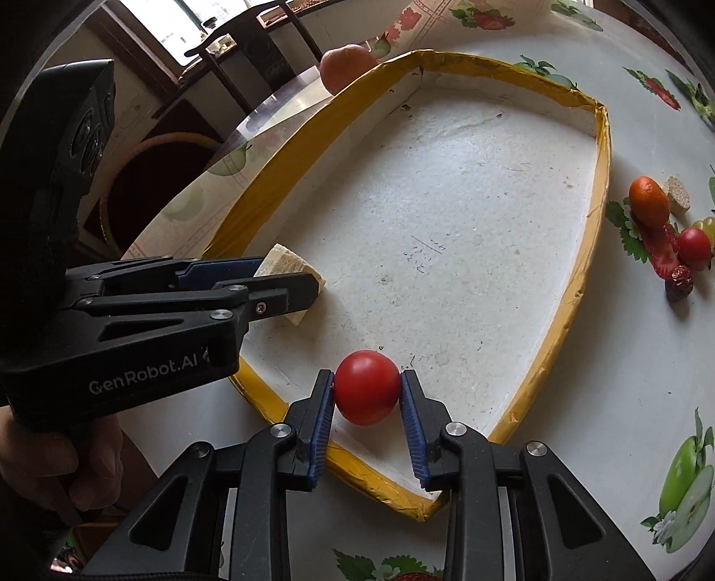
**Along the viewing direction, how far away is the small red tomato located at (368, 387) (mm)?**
104 millimetres.

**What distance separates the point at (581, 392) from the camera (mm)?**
99 millimetres.

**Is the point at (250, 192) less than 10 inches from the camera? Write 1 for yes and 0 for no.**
1

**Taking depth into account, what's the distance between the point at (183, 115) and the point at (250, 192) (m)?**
1.118 metres.

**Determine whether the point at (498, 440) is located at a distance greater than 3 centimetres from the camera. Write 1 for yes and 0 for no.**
1

